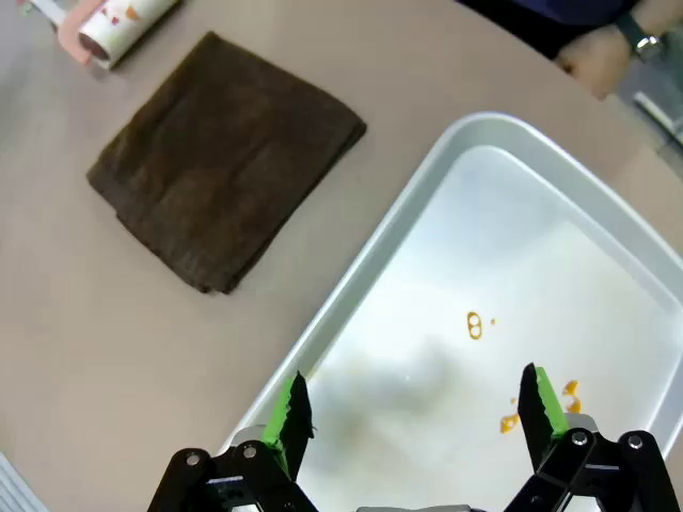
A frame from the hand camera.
[request] Is the point at (21, 438) further away from the camera than the point at (609, 64)? (yes/no)
[reply] No
[request] Quick one: depth of the point at (145, 399), in cm?
[reply] 24.1 centimeters
[request] Tell me how far into the scene the point at (404, 227) sits, measured from the camera. Use cm.
[reply] 24.7 centimeters
[request] Tell me the distance from the camera to the point at (193, 57). Use cm.
[reply] 27.3 centimeters
[request] From this vantage point, how far off is the point at (121, 159), in cm?
[reply] 25.7 centimeters
[request] camera to the point at (390, 185) distance pls
Use cm.
[reply] 26.0 centimeters
